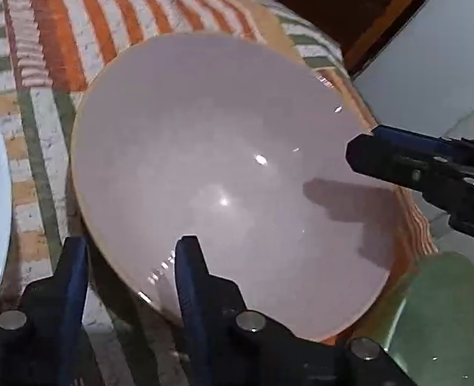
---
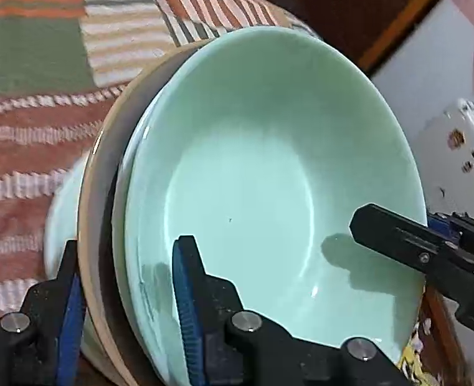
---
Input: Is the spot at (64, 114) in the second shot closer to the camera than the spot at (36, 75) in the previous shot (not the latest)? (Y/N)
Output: N
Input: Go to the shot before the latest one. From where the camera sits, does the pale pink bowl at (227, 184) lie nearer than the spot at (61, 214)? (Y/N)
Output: N
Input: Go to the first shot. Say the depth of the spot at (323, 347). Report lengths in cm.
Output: 8.3
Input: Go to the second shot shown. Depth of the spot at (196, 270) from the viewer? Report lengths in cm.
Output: 10.0
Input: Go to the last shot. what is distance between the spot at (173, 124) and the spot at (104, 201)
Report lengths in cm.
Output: 4.0
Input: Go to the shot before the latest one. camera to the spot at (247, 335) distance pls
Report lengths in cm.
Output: 7.9
